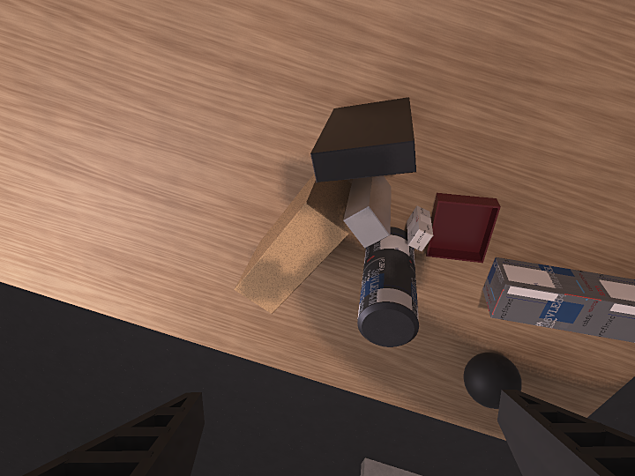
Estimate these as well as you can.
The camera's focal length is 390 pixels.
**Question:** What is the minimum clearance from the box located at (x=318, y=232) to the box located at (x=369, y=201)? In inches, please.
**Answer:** 0.2 inches

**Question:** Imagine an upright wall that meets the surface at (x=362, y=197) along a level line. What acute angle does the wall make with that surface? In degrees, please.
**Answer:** 0 degrees

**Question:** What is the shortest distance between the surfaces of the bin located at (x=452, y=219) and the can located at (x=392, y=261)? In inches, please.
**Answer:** 0.5 inches

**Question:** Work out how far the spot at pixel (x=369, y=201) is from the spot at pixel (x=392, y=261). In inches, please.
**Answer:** 3.1 inches

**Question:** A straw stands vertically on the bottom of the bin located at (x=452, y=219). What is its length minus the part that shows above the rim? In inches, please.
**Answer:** 0.7 inches

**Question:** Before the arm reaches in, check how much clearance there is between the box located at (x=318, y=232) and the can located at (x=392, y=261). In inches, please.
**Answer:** 1.8 inches

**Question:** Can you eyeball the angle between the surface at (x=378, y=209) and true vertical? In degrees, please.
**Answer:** 0 degrees

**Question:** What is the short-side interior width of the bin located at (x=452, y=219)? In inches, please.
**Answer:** 2.2 inches

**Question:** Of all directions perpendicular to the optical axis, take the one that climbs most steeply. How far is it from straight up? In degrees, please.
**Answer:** 56 degrees

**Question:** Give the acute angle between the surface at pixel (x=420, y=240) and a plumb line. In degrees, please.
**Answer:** 90 degrees

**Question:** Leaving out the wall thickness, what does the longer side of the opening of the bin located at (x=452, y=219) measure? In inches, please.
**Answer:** 2.5 inches

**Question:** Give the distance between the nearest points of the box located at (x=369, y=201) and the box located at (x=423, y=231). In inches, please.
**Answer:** 1.4 inches

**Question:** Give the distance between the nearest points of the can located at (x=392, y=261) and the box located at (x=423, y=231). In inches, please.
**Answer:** 0.4 inches

